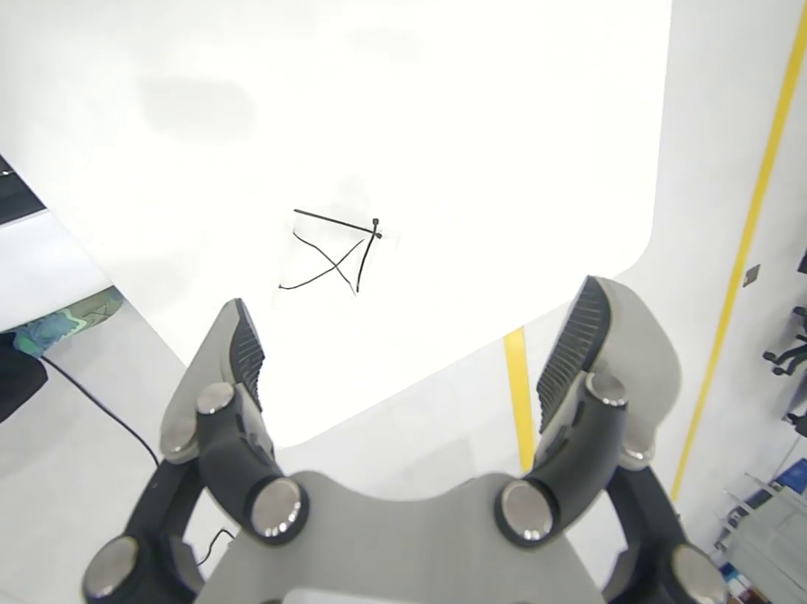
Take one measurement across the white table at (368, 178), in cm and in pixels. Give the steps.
Real size ≈ 62.4 cm
Edge pixels: (24, 178), (656, 178)
Apparent size = 656 - 24 = 632 px
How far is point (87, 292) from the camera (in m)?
0.554
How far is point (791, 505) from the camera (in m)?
3.526
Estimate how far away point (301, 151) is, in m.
0.277
